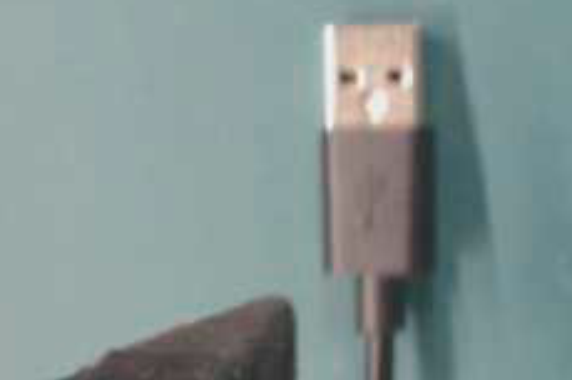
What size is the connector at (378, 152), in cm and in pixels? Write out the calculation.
True size ≈ 3.2 cm
Opposite edges: (378, 26), (378, 279)
Size in the image = 279 - 26 = 253 px
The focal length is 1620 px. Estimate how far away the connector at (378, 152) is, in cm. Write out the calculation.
Distance from the camera = focal length × true size / size in the image = 1620 × 3.2 / 253 = 20.5 cm
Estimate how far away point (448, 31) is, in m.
0.208
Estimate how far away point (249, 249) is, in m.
0.213
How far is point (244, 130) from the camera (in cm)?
21.1
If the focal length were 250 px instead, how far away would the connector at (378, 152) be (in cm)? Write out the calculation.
Distance from the camera = focal length × true size / size in the image = 250 × 3.2 / 253 = 3.2 cm
